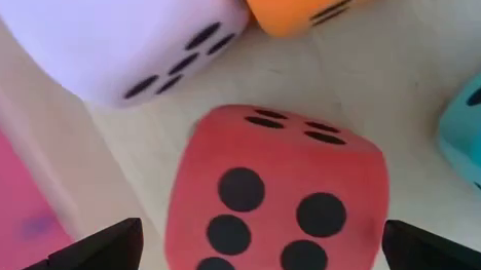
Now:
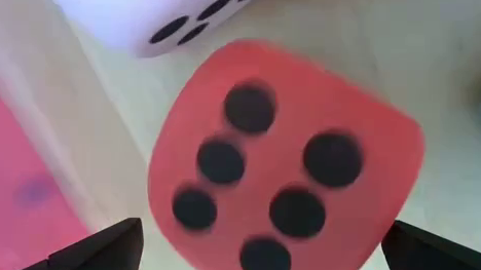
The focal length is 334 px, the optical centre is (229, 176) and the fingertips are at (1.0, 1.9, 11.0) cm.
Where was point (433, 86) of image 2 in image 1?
[393, 119]
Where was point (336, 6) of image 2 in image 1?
[300, 53]
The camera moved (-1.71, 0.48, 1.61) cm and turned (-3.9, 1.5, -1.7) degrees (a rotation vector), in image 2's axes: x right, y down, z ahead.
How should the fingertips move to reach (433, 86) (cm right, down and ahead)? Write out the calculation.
Match in image 1: (393, 119)
Lens distortion: small
Without the rotation = (393, 119) rotated by (3.9, -1.5, 1.7) degrees = (386, 101)
Shift in x = 386 - 433 = -47 px
Pixels from centre = 386 - 229 = 157 px
Depth = (focal length * move right - pixels from centre * move ahead) / shift = (334 * (-1.71) - 157 * 1.61) / (-47) = (-571.14 - 252.77) / (-47) = -823.91 / (-47) = 17.5 cm
Right of the camera = (x - centre x) * depth / focal length = (433 - 229) * 17.5 / 334 = 10.7 cm
Down from the camera = (y - centre y) * depth / focal length = (86 - 176) * 17.5 / 334 = -4.7 cm
From the fingertips = (right, down, depth) - fingertips = (10.7, -4.7, 17.5) - (1.0, 1.9, 11.0) = (9.7, -6.6, 6.5) cm
Would the fingertips close on that exact spot? no
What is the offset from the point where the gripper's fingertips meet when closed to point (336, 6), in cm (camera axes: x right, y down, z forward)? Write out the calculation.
Match in image 1: (300, 53)
Lens distortion: small
Without the rotation = (300, 53) rotated by (3.9, -1.5, 1.7) degrees = (297, 29)
Shift in x = 297 - 336 = -39 px
Pixels from centre = 297 - 229 = 68 px
Depth = (focal length * move right - pixels from centre * move ahead) / shift = (334 * (-1.71) - 68 * 1.61) / (-39) = (-571.14 - 109.48) / (-39) = -680.62 / (-39) = 17.5 cm
Right of the camera = (x - centre x) * depth / focal length = (336 - 229) * 17.5 / 334 = 5.6 cm
Down from the camera = (y - centre y) * depth / focal length = (6 - 176) * 17.5 / 334 = -8.9 cm
From the fingertips = (right, down, depth) - fingertips = (5.6, -8.9, 17.5) - (1.0, 1.9, 11.0) = (4.6, -10.8, 6.5) cm
Would the fingertips close on that exact spot? no
